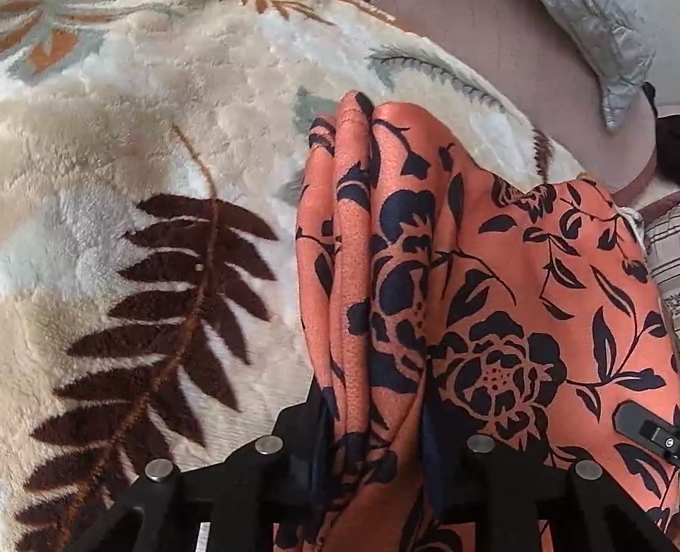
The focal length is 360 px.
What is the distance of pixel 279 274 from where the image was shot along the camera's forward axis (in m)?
0.15

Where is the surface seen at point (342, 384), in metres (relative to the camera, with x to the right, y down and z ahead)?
(0.000, 0.030, 0.095)

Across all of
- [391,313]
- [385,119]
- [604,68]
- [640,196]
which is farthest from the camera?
[640,196]

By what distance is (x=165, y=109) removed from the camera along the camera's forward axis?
13.8cm

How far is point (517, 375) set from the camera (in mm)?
136

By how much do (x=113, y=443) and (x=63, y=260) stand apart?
6.0cm

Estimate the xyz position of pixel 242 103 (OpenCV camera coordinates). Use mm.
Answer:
(-53, -91, 172)

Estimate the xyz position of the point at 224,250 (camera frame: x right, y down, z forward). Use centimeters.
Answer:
(-4.6, -1.0, 13.9)

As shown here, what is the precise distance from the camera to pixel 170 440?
101 mm

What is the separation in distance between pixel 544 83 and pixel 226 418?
0.57m

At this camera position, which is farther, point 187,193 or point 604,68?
point 604,68

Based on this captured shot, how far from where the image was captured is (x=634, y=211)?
0.64 m

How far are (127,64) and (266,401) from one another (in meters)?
0.16

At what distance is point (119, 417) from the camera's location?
0.304ft

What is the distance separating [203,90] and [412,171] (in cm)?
12.1

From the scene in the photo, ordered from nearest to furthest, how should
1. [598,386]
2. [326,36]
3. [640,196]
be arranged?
[598,386]
[326,36]
[640,196]

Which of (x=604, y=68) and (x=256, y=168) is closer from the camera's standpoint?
(x=256, y=168)

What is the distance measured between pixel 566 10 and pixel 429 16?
0.18 m

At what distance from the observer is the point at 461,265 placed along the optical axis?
14.1cm

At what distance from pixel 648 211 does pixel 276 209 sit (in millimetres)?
915

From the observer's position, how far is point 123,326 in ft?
0.34

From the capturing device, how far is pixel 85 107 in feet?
0.34

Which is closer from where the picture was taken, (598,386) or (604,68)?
(598,386)
